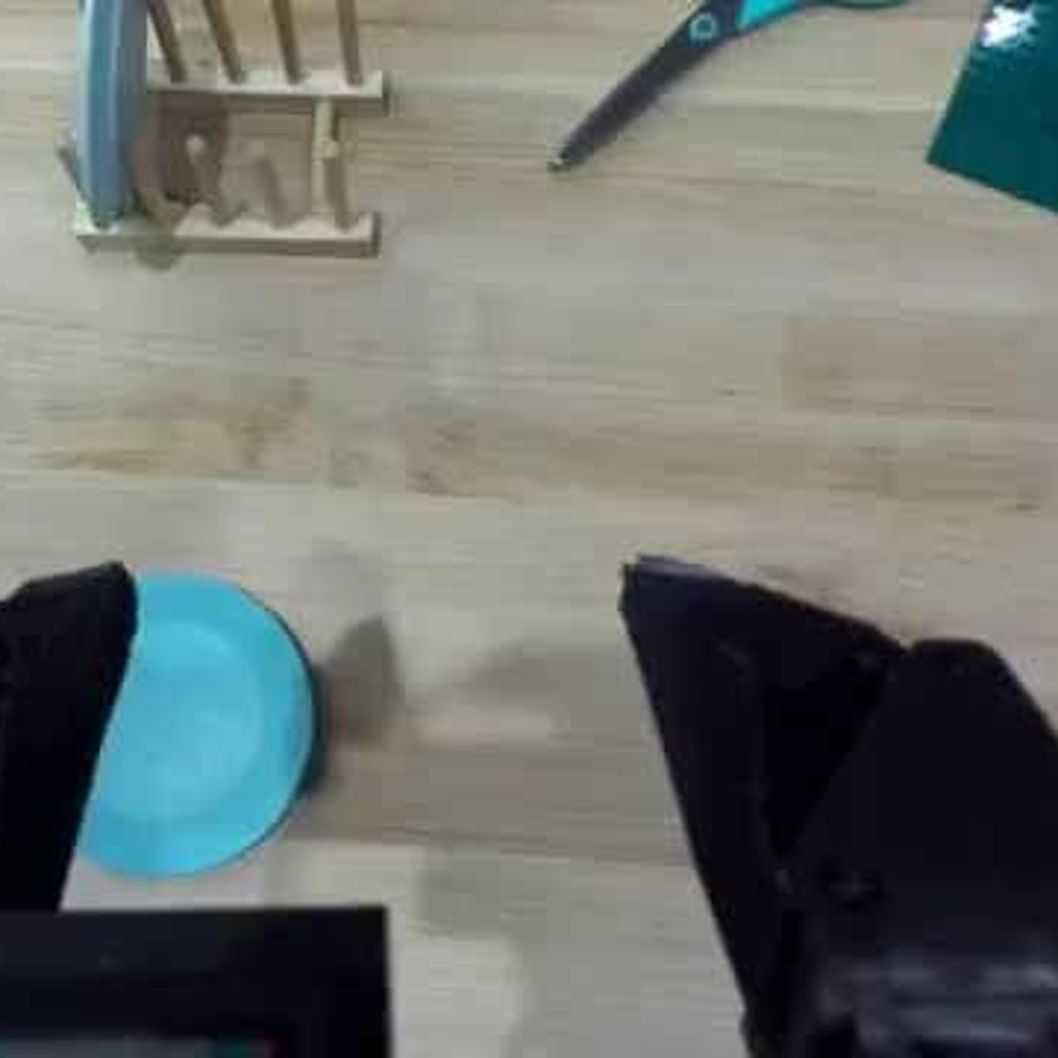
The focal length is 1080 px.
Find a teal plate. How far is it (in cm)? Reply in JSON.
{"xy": [213, 718], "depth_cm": 41.4}
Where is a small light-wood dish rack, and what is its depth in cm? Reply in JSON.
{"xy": [213, 224], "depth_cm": 44.9}
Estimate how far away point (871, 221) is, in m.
0.451
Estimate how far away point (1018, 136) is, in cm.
45.4
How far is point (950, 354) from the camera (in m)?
0.438
